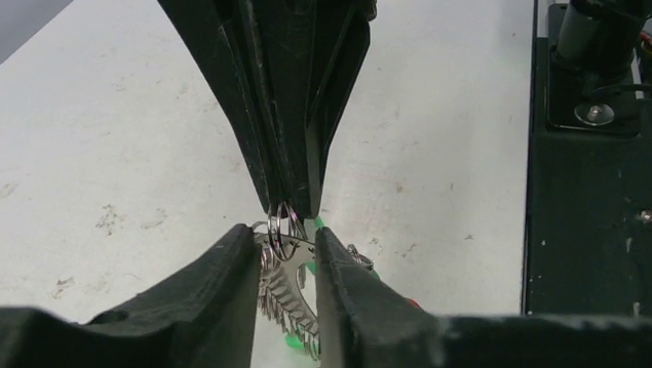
Give me the range from the camera to point (x=508, y=86). Reply in plain English. Along the camera's viewing axis, point (x=508, y=86) is 17.5 in out.
Who's closer to the camera, point (x=564, y=128) or the black base plate at (x=625, y=230)? Reply in plain English. Looking at point (x=564, y=128) and the black base plate at (x=625, y=230), the camera sits closer to the black base plate at (x=625, y=230).
How far does the camera sit from point (x=173, y=117)? Reply in plain English. The distance from the camera to point (x=173, y=117) comes out to 19.0 in.
between point (x=464, y=52) and point (x=535, y=252) which is further from camera
Reply in plain English. In this photo, of point (x=464, y=52) and point (x=535, y=252), the more distant one is point (x=464, y=52).
Tell me the distance between the camera and point (x=648, y=213). Reply in plain English. In this image, the depth of point (x=648, y=213) is roughly 13.3 in.
Looking at this photo, what's the depth of point (x=530, y=295)? Reply in plain English. The range from the camera to point (x=530, y=295) is 12.2 in.
How long would a straight line from the black base plate at (x=625, y=230) to point (x=464, y=52) be? Reply in plain English. Between the black base plate at (x=625, y=230) and point (x=464, y=52), the distance is 9.6 in.
If you stretched a string from point (x=648, y=213) straight to point (x=530, y=295), how long would it be? Reply in plain English. Measured in 3D, the distance from point (x=648, y=213) to point (x=530, y=295) is 4.5 in.
